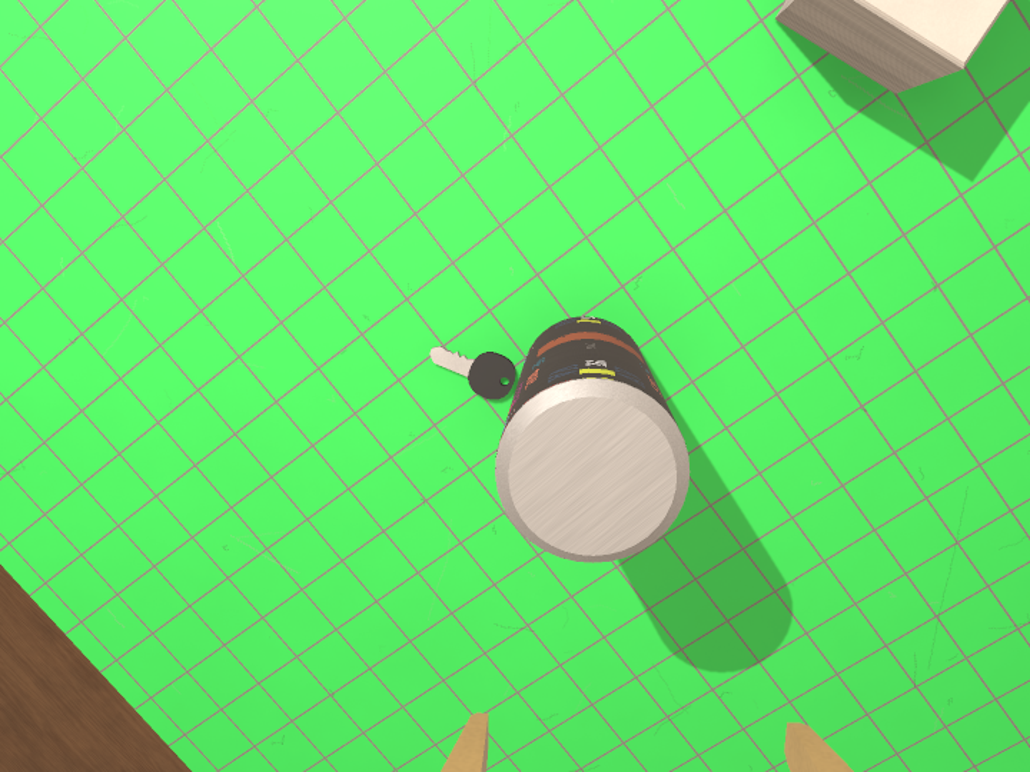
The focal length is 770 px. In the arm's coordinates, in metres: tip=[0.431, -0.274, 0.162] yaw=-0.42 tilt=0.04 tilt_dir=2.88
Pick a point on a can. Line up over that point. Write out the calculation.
Can: at (590, 446)
Going straight down, the gripper lands at: (605, 489)
Gap right in the image ~ -0.004 m
Gap up in the image ~ 0.011 m
Image right, in the arm's axes = (cos(yaw), sin(yaw)) = (cos(-0.42), sin(-0.42)) = (0.913, -0.408)
Image up, in the arm's axes = (-sin(yaw), cos(yaw)) = (0.408, 0.913)
Move = gap right * image right + gap up * image up = -0.004 * (0.913, -0.408) + 0.011 * (0.408, 0.913) = (0.001, 0.012) m
Goal = tip + move = (0.431, -0.274) + (0.001, 0.012) = (0.432, -0.262) m
Length of the move = sqrt(0.001**2 + 0.012**2) = 0.012 m
Lined up already (within 0.02 m)? 0.012 < 0.02, so yes
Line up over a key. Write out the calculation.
Key: at (479, 370)
Going straight down, the gripper lands at: (605, 489)
Gap right in the image ~ -0.049 m
Gap up in the image ~ 0.004 m
Image right, in the arm's axes = (cos(yaw), sin(yaw)) = (cos(-0.42), sin(-0.42)) = (0.913, -0.408)
Image up, in the arm's axes = (-sin(yaw), cos(yaw)) = (0.408, 0.913)
Move = gap right * image right + gap up * image up = -0.049 * (0.913, -0.408) + 0.004 * (0.408, 0.913) = (-0.043, 0.024) m
Goal = tip + move = (0.431, -0.274) + (-0.043, 0.024) = (0.388, -0.250) m
Length of the move = sqrt((-0.043)**2 + 0.024**2) = 0.049 m
Lined up already (within 0.02 m)? 0.049 >= 0.02, so no
